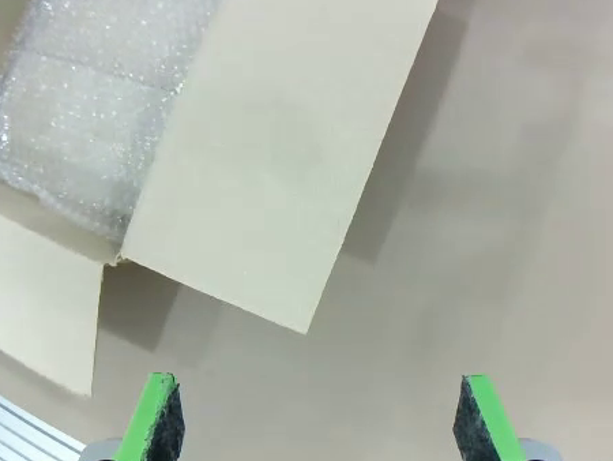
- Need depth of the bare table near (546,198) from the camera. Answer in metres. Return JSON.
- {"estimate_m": 0.375}
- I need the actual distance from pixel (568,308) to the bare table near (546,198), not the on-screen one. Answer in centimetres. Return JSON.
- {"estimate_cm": 9.5}
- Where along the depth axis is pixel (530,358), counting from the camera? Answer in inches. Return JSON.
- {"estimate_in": 14.8}
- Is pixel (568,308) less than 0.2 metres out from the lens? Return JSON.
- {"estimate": false}
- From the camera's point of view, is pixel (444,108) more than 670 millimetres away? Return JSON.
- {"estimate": false}
